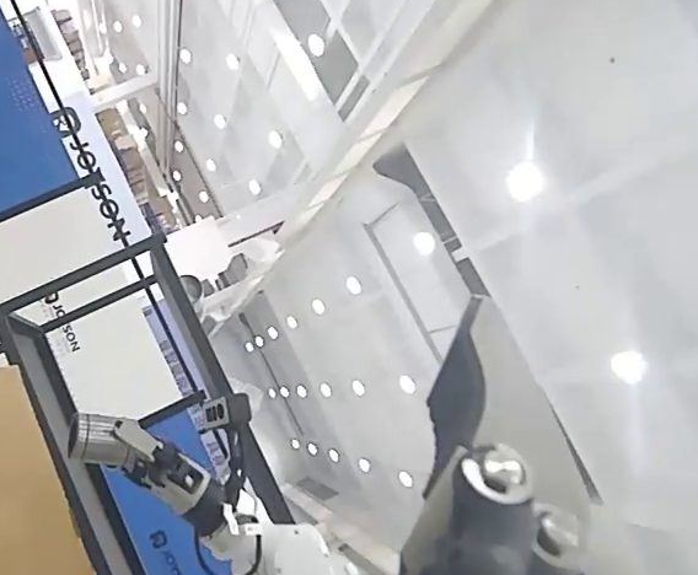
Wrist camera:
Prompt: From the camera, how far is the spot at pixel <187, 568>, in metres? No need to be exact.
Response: It's 2.91 metres away.

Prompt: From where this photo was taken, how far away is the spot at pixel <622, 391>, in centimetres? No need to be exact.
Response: The spot at pixel <622, 391> sits about 554 centimetres away.

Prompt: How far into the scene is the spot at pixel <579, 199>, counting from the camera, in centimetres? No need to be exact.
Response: I'd estimate 530 centimetres.

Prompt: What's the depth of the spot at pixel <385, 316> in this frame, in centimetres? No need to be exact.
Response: Maybe 701 centimetres.

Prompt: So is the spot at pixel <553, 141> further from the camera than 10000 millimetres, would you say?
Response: No.

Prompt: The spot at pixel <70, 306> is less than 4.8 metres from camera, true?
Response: Yes.

